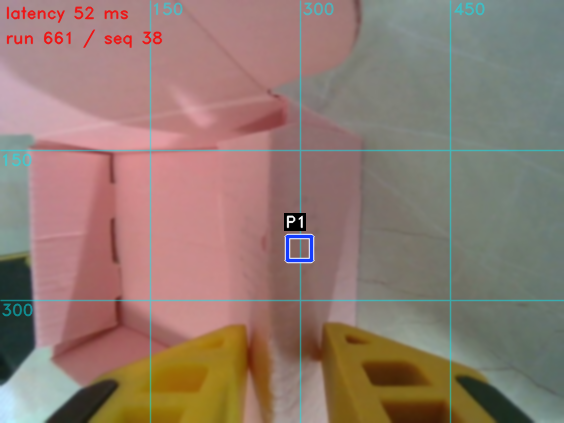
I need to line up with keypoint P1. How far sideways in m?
right by 0.004 m
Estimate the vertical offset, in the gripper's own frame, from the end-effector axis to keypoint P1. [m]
up by 0.027 m
